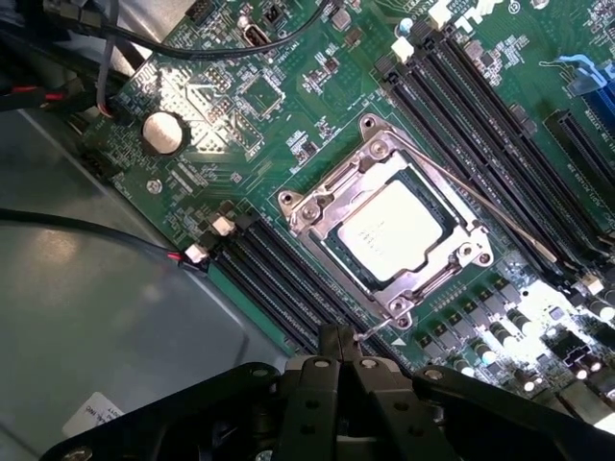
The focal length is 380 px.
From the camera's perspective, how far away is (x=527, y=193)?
190mm

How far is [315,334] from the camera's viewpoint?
0.213 meters

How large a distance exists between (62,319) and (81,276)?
2.9 cm

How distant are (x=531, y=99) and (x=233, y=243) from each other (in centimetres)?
16.4

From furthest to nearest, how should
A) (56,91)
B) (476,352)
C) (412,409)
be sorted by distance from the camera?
(476,352) → (56,91) → (412,409)

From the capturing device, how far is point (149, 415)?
0.083 meters

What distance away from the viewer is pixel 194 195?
20.0cm

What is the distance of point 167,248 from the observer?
0.203 m

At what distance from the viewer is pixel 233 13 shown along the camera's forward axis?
0.581 feet

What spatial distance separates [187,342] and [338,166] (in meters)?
0.125

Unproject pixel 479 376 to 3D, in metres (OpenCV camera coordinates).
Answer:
(0.101, 0.083, 0.219)

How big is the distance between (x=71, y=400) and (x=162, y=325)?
0.076m

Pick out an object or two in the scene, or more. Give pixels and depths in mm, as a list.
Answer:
- coin battery (160, 133): 188 mm

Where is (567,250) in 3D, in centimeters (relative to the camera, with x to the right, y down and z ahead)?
(13.7, 0.8, 19.7)

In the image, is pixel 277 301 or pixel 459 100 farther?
pixel 277 301

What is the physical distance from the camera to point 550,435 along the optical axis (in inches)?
2.95

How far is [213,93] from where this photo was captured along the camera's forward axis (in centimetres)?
18.7

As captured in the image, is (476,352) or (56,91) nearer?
(56,91)
